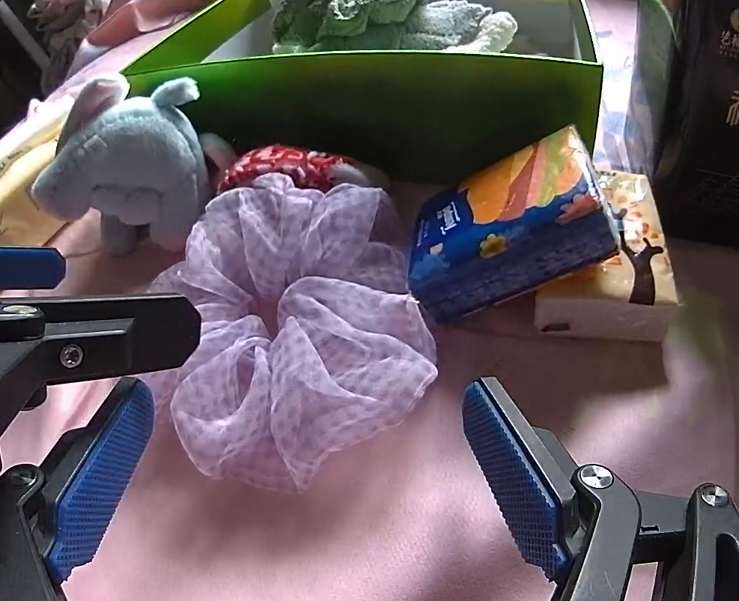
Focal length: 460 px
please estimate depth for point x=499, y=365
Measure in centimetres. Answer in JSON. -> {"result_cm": 15.8}
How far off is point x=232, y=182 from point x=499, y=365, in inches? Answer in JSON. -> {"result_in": 5.1}
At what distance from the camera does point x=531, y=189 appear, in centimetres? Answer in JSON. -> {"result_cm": 14.0}
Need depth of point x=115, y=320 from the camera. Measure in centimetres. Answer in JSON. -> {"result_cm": 8.8}
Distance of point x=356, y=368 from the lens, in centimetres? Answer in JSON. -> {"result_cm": 12.7}
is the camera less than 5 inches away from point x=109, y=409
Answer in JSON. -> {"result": true}
